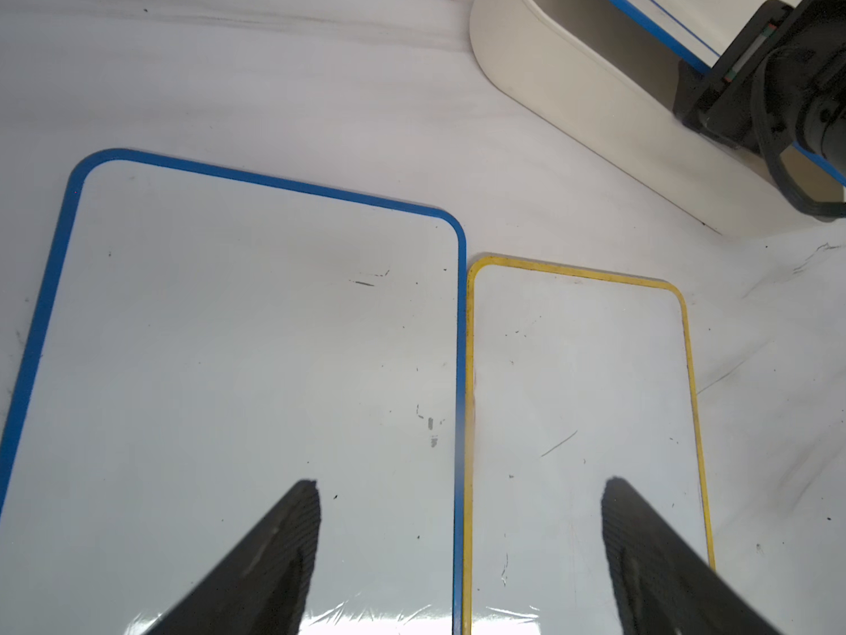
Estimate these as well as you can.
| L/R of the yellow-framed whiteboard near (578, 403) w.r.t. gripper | right |
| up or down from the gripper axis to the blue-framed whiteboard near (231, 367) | down |
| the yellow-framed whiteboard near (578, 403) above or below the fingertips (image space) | above |
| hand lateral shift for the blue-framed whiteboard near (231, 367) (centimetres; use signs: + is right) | -12 |
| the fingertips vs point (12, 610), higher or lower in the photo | higher |
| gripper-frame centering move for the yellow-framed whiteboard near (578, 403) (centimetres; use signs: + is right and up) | [8, -11] |
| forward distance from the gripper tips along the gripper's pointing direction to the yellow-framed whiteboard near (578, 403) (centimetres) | 15 |
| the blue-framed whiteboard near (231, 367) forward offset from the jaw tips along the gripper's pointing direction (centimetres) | 10 |
